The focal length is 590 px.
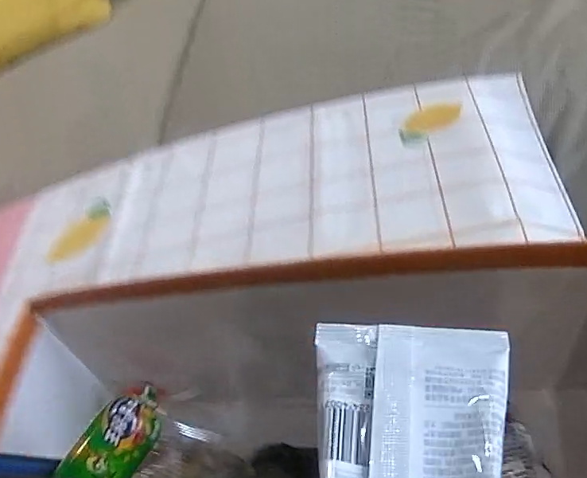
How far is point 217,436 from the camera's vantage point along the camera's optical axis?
0.333m

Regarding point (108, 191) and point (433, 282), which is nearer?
point (433, 282)

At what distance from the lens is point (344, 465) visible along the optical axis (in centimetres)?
13.9

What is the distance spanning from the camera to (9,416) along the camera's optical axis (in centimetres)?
27.0

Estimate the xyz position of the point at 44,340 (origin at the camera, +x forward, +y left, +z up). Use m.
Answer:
(0.306, 0.139, -0.049)

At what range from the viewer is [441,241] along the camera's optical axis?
39.3 centimetres

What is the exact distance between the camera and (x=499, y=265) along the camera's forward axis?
0.757ft

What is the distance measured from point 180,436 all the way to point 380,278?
139mm

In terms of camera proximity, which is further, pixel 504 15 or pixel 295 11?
pixel 295 11

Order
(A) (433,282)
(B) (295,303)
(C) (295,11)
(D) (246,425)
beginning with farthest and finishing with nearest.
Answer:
1. (C) (295,11)
2. (D) (246,425)
3. (B) (295,303)
4. (A) (433,282)

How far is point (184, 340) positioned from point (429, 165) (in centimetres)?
24.8

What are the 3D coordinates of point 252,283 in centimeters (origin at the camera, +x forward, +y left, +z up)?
(26.1, 1.8, -1.9)

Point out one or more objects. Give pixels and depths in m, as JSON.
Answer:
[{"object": "yellow cushion", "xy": [24, 9], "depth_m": 0.966}, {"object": "grey fabric sofa", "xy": [421, 33], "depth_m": 0.613}]

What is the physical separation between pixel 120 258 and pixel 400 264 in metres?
0.315

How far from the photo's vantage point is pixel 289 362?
0.303 meters

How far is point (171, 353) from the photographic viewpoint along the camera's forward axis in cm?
31.3

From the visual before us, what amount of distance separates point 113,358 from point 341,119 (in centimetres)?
31.0

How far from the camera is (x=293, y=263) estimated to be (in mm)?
253
